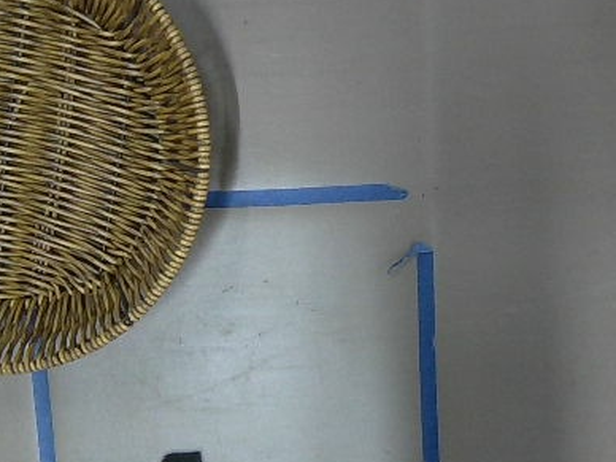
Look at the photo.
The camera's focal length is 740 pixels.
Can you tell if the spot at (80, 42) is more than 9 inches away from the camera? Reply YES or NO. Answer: YES
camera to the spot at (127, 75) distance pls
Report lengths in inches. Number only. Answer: 17
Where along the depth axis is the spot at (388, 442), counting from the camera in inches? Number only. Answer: 18
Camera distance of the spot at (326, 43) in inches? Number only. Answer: 17
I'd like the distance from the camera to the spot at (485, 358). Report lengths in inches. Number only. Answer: 17
